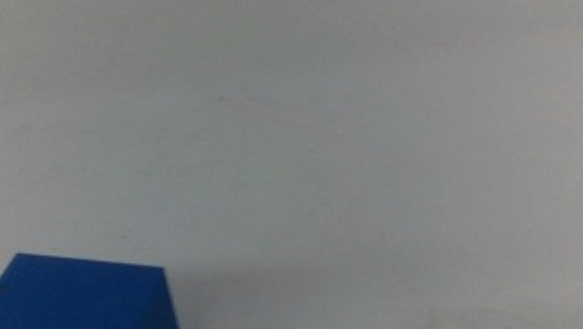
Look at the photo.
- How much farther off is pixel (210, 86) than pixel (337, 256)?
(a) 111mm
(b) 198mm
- (a) 111mm
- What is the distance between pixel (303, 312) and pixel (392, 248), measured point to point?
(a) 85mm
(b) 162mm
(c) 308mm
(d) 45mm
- (d) 45mm
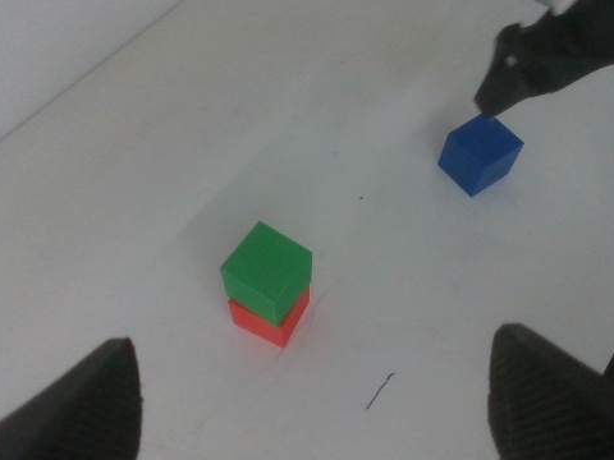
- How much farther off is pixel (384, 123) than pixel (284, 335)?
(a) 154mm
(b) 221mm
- (a) 154mm
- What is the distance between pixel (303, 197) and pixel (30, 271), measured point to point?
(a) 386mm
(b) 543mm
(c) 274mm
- (c) 274mm
